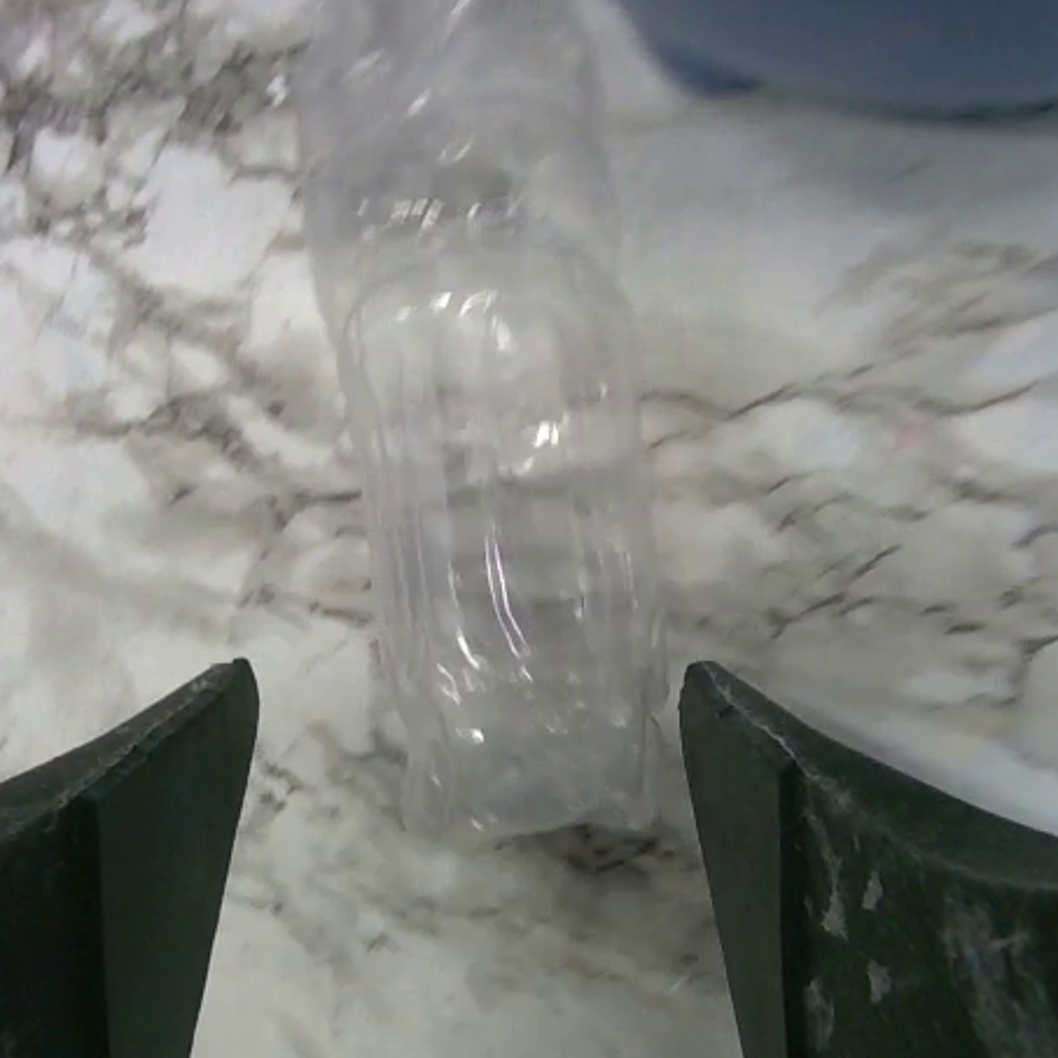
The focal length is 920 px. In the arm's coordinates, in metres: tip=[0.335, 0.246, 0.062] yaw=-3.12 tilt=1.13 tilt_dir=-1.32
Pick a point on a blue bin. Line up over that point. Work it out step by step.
Blue bin: at (926, 57)
Going straight down, the gripper lands at: (572, 702)
Error right in the picture ~ 0.078 m
Error up in the picture ~ 0.091 m
Picture right, in the arm's axes = (cos(yaw), sin(yaw)) = (cos(-3.12), sin(-3.12)) = (-1.000, -0.022)
Picture up, in the arm's axes = (-sin(yaw), cos(yaw)) = (0.022, -1.000)
Move = error right * picture right + error up * picture up = 0.078 * (-1.000, -0.022) + 0.091 * (0.022, -1.000) = (-0.076, -0.093) m
Target = tip + move = (0.335, 0.246) + (-0.076, -0.093) = (0.259, 0.153) m
Length of the move = sqrt((-0.076)**2 + (-0.093)**2) = 0.120 m
Lined up already (within 0.02 m)? 0.120 >= 0.02, so no
